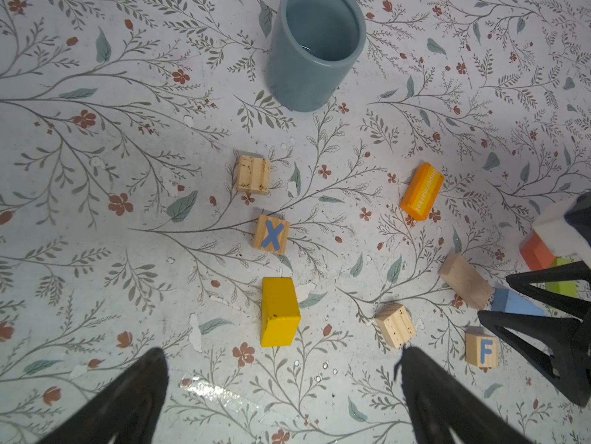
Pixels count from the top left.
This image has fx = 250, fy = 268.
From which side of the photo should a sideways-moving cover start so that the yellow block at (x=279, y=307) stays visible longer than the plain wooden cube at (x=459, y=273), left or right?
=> Right.
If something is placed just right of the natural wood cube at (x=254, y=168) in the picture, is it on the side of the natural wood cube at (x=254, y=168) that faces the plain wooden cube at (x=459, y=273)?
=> Yes.
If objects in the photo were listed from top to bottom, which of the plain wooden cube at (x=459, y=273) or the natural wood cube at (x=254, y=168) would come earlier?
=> The natural wood cube.
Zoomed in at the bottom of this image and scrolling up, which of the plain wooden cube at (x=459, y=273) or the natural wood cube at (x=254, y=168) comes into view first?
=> The plain wooden cube.
